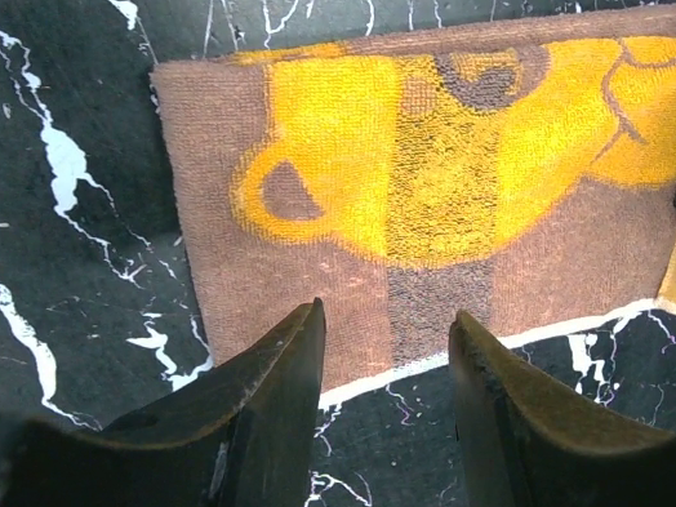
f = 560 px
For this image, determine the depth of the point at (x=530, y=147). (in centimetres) 20.8 cm
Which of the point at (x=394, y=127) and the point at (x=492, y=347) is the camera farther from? the point at (x=394, y=127)
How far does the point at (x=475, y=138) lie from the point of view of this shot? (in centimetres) 19.8 cm
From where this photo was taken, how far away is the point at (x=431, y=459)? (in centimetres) 28.3 cm
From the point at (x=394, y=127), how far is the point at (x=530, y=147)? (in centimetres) 5.8 cm
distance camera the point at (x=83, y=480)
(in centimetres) 4.7 cm
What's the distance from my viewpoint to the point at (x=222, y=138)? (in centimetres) 18.3 cm
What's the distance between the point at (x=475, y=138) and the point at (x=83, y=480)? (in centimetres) 17.8 cm
